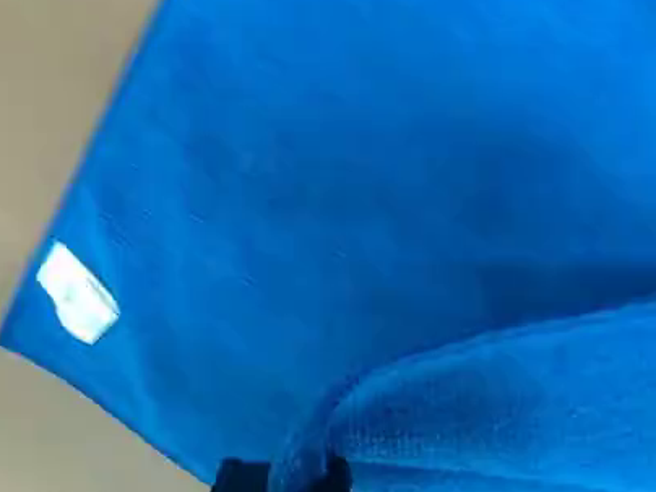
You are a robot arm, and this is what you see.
**Question:** I'd like the distance from the camera to the point at (88, 164). Tell me briefly.
**Answer:** Approximately 221 millimeters.

**Question:** Report the point-to-point distance between the point at (172, 228) and the point at (244, 371). Tell me briefly.
**Answer:** Estimated: 59 millimeters.

**Question:** Check which of the point at (580, 78) and the point at (172, 228) is farther from the camera. Answer in a sentence.
**Answer:** It's the point at (172, 228).

**Question:** Measure how far the point at (580, 78) and the point at (244, 473) are from each other. Tell me briefly.
**Answer:** ~135 millimeters

